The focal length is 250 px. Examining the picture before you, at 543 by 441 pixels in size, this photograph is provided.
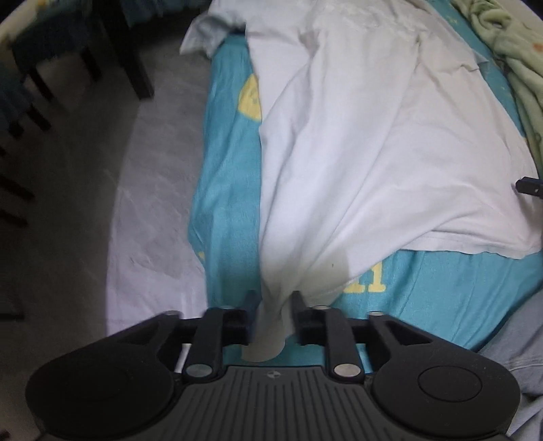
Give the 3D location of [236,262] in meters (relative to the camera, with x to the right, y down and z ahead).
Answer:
(-0.034, 0.024, 0.229)

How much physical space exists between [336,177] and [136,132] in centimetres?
73.6

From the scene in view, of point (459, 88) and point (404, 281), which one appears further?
point (459, 88)

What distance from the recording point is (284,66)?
257mm

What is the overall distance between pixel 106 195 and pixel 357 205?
71.4cm

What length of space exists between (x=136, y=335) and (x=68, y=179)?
0.86 meters

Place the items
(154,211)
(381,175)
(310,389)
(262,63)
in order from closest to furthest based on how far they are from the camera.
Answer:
(310,389) → (381,175) → (262,63) → (154,211)

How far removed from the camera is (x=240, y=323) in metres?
0.10

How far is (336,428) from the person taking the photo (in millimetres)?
40

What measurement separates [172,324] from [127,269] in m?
0.63

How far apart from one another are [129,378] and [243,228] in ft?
0.62

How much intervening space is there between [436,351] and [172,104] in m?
0.89

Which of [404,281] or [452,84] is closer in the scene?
[404,281]

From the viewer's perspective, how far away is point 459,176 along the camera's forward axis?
228mm

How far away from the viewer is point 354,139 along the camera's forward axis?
21.7 centimetres

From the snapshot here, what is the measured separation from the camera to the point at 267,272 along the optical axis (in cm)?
17.4

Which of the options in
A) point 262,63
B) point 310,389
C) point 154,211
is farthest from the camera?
point 154,211

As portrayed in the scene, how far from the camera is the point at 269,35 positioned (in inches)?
10.45

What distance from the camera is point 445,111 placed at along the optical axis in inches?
10.26

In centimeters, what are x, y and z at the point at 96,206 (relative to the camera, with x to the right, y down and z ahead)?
(-52.9, -9.1, 61.9)

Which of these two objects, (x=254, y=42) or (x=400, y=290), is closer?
(x=400, y=290)

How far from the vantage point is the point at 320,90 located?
0.23 m

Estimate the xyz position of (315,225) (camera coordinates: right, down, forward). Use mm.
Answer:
(31, -8, 188)
